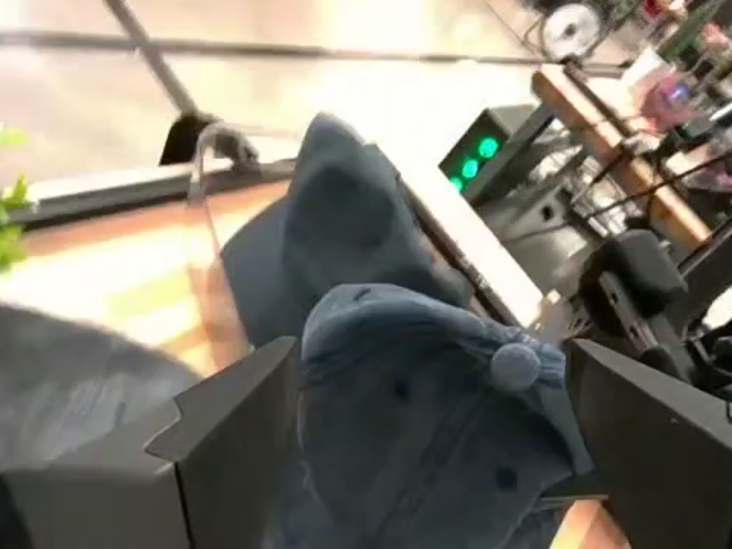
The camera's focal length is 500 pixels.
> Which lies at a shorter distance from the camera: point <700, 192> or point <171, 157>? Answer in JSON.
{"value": "point <171, 157>"}
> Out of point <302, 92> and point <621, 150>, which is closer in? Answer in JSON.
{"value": "point <621, 150>"}
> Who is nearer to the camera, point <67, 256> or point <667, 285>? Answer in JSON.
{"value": "point <667, 285>"}
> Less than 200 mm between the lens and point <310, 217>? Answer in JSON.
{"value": false}
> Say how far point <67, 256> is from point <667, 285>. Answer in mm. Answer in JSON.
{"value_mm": 424}
